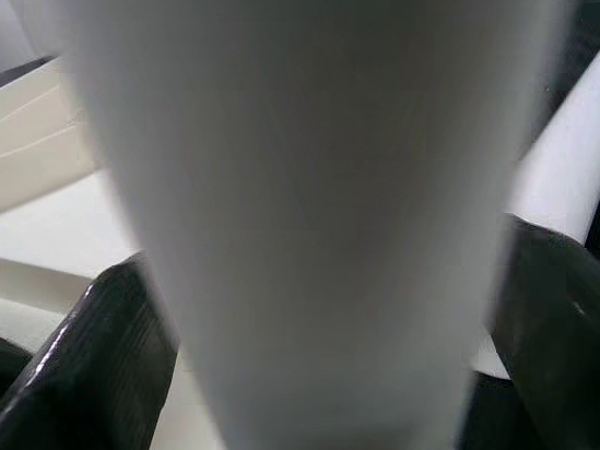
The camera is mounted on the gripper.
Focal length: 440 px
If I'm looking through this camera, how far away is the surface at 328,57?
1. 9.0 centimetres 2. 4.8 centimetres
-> 2
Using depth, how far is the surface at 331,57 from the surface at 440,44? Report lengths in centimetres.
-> 1.2 centimetres
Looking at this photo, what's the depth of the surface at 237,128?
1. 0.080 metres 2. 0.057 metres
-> 2
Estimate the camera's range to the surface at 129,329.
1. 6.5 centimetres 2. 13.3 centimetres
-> 1
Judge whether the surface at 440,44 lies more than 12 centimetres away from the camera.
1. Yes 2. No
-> 2
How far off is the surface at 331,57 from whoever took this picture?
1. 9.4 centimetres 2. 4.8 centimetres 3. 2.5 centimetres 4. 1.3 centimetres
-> 2
